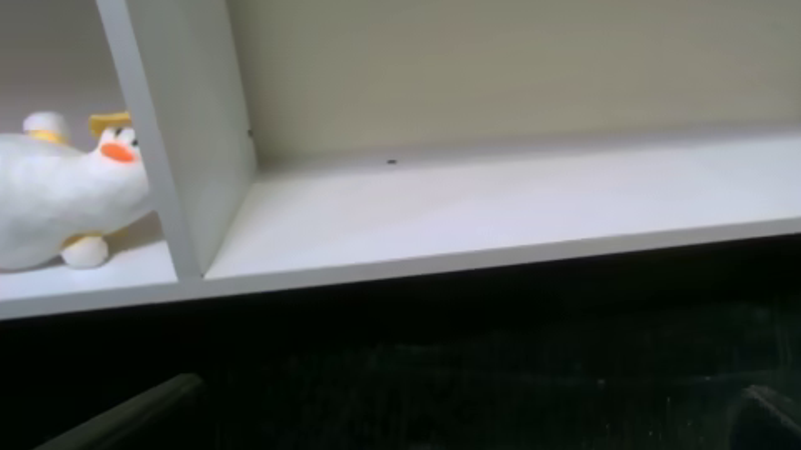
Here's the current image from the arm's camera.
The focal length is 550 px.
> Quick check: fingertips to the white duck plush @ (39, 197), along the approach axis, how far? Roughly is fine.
18cm forward.
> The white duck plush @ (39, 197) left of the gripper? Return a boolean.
true
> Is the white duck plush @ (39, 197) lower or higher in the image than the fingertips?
Higher.
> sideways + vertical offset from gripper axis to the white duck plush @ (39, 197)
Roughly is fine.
23cm left, then 5cm down.
